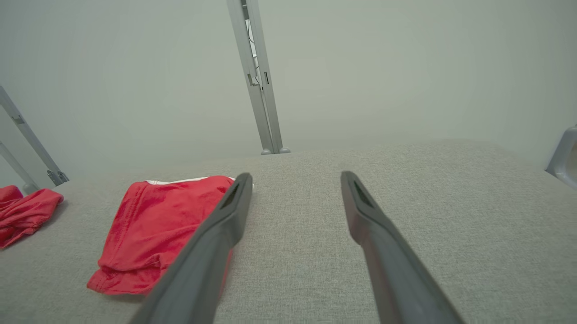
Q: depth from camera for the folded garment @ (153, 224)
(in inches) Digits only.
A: 10.2
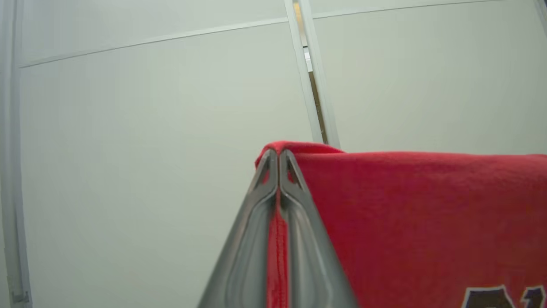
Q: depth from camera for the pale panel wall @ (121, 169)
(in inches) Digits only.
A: 27.3
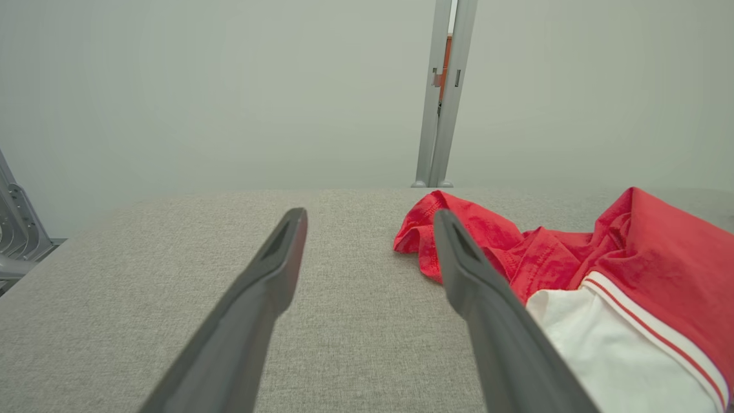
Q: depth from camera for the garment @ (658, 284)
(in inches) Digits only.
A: 8.0
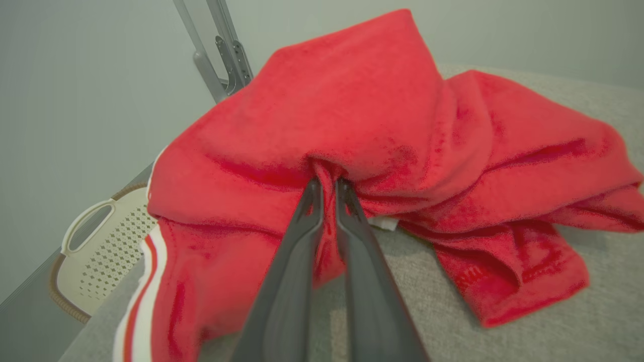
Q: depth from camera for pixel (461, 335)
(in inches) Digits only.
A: 3.8
